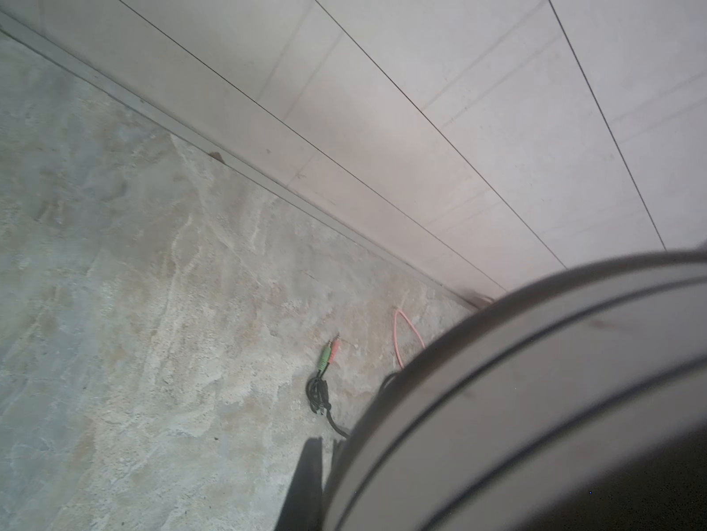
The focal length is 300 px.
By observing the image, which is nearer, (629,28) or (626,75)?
(629,28)

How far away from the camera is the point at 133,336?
0.250m

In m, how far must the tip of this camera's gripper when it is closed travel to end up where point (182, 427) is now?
0.237

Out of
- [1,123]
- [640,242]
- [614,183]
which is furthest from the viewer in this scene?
[640,242]

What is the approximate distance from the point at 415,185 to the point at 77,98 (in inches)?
16.72

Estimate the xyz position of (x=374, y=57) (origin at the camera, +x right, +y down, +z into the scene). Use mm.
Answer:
(19, -203, 328)

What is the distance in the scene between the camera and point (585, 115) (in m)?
0.383

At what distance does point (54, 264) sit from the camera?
227 mm

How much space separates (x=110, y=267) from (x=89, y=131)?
13.9 cm

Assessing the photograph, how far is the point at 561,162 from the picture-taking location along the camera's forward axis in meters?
0.437

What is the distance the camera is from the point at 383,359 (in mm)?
474

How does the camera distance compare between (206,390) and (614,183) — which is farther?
(614,183)

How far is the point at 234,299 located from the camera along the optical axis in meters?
0.331

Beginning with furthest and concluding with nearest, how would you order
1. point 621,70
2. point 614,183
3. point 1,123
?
point 614,183, point 621,70, point 1,123

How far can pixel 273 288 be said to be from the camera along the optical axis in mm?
374

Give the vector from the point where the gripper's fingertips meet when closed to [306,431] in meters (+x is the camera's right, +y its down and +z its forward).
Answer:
(-0.046, 0.130, 0.250)

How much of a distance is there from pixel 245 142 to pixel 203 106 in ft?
0.207

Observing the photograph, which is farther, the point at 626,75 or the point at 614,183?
the point at 614,183

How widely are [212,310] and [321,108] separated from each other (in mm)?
261

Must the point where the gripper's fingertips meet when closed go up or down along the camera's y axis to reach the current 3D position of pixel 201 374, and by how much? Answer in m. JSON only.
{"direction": "down", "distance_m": 0.047}

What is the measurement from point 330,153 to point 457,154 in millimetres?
173

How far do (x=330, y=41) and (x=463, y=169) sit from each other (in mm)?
241

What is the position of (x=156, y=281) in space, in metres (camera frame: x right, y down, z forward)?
(-0.200, 0.015, 0.279)

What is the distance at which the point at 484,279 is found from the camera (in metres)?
0.705

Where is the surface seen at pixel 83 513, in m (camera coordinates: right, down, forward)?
(-0.203, 0.174, 0.191)

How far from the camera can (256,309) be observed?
347 mm

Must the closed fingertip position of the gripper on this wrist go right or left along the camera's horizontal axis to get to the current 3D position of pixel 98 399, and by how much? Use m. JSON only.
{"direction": "left", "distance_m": 0.200}
